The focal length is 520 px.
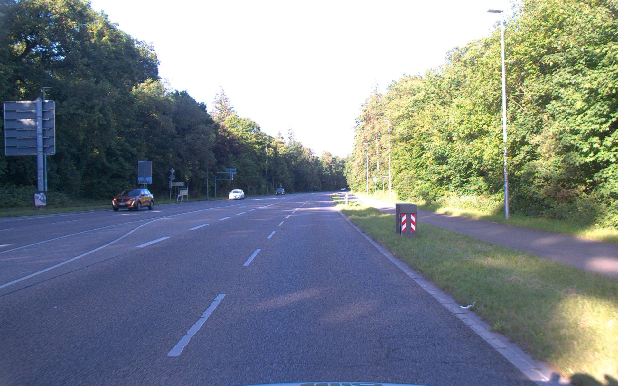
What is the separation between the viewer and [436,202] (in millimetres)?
36252

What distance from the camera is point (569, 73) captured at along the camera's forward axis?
672 inches

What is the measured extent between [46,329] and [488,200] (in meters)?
24.4

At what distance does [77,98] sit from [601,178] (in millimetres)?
37731

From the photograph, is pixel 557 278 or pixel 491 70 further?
pixel 491 70

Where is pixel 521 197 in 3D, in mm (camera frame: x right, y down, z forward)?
(9625, 359, 24138)

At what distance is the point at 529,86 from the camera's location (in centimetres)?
2083

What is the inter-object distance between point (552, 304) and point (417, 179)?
123ft

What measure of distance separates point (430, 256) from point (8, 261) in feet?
30.1

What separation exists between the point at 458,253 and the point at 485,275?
128 inches

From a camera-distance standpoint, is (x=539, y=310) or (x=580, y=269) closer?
(x=539, y=310)

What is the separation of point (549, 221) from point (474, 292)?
12.2m

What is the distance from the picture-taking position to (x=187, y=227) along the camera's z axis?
2131 cm

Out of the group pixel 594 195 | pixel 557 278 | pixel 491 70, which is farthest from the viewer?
pixel 491 70

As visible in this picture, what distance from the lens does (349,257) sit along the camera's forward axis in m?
12.3

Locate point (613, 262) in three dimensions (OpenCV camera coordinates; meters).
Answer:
(5.96, 1.39, 10.35)

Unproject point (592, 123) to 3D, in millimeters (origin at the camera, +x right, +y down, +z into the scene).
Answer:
(8610, -1955, 16098)

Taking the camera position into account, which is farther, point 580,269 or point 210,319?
point 580,269

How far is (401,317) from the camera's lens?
646 centimetres

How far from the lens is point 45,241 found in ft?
51.3

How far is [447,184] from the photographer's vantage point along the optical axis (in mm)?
36733

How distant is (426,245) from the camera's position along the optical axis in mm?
13629

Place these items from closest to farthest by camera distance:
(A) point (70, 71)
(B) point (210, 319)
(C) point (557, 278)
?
(B) point (210, 319)
(C) point (557, 278)
(A) point (70, 71)
